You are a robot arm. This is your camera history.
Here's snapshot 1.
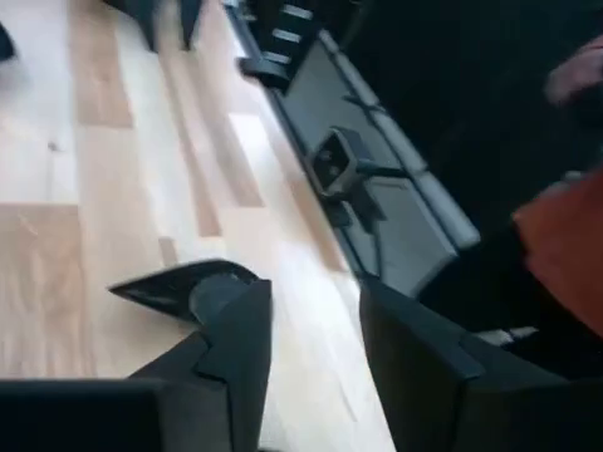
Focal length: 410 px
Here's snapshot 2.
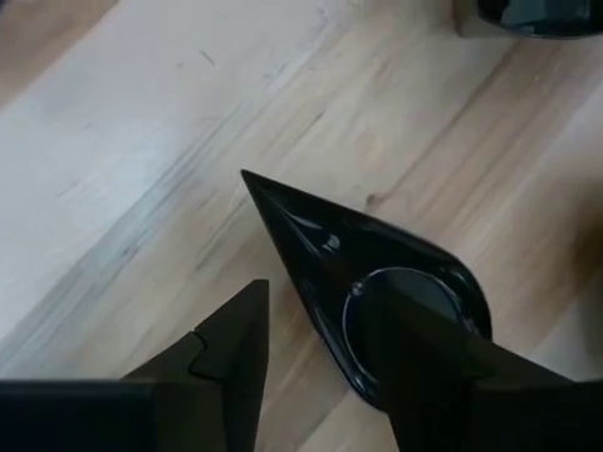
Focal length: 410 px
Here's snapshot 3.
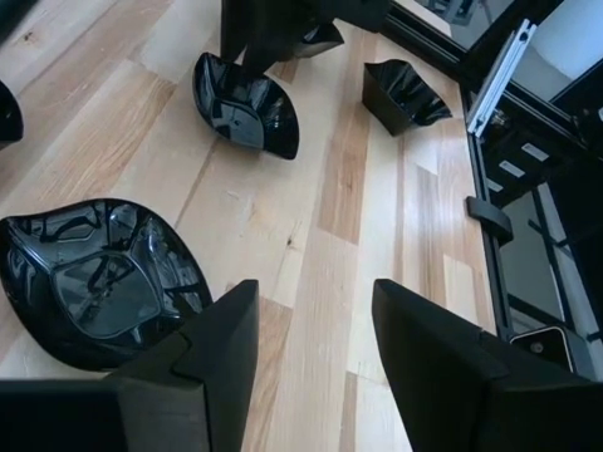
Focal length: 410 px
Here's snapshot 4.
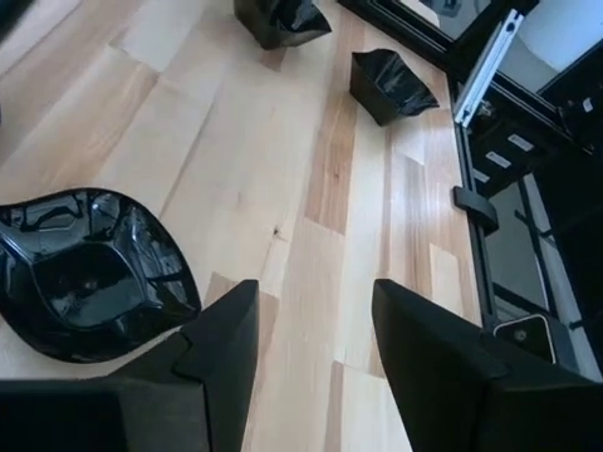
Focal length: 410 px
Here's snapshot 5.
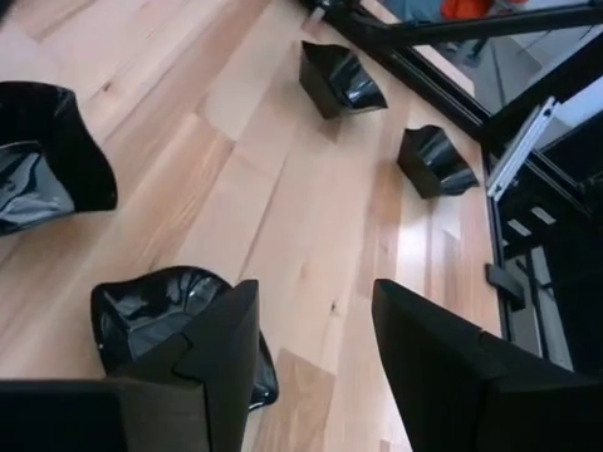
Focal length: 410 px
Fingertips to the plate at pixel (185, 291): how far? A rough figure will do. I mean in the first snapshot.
5 in
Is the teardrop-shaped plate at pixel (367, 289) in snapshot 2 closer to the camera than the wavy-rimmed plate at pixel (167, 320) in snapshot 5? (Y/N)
Y
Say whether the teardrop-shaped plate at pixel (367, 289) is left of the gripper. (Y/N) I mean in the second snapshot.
N
